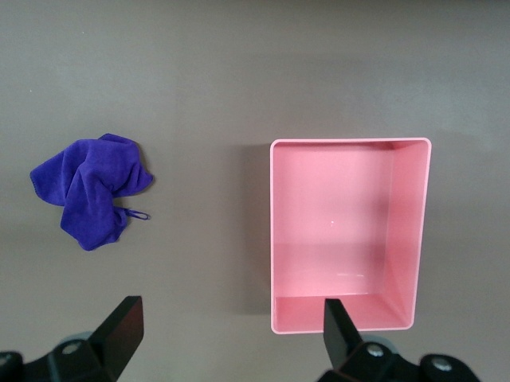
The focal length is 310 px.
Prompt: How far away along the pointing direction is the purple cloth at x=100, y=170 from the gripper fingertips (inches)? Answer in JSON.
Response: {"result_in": 14.0}

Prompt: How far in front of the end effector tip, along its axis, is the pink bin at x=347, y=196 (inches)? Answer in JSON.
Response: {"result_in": 15.8}

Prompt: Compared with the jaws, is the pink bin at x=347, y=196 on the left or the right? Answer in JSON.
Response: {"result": "right"}

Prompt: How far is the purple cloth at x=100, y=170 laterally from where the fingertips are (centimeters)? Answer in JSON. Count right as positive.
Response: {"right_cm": -24.6}

